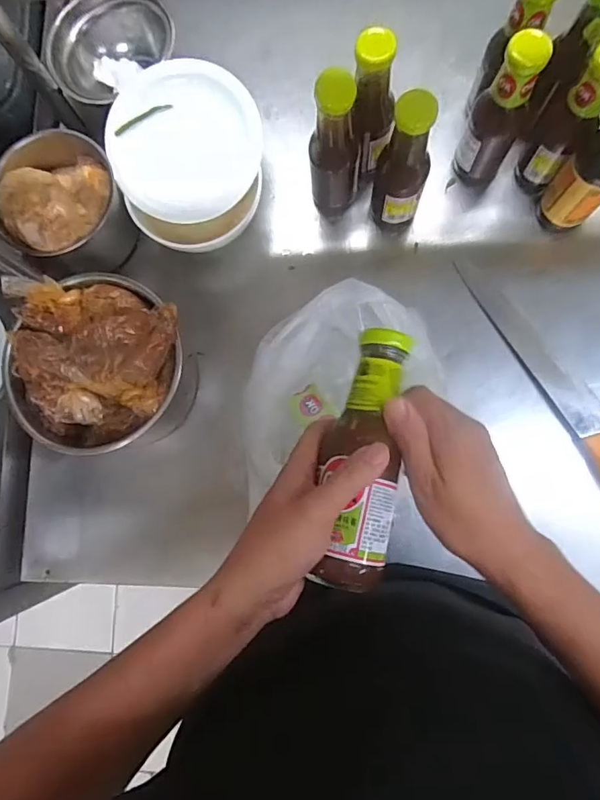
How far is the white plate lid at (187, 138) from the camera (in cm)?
61.1
